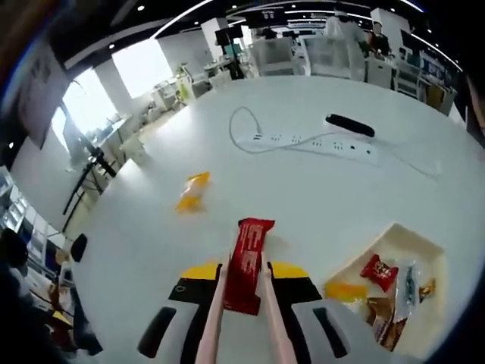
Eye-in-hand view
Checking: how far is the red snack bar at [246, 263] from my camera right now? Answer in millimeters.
approximately 129 mm
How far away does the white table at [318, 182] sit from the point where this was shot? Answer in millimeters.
approximately 227 mm
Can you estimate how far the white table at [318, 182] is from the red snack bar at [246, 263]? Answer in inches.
approximately 6.5 in
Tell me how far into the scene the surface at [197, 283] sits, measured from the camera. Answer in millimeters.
approximately 74 mm
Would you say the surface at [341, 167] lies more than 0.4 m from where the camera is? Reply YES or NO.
NO
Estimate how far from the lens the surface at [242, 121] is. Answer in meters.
approximately 0.410 m
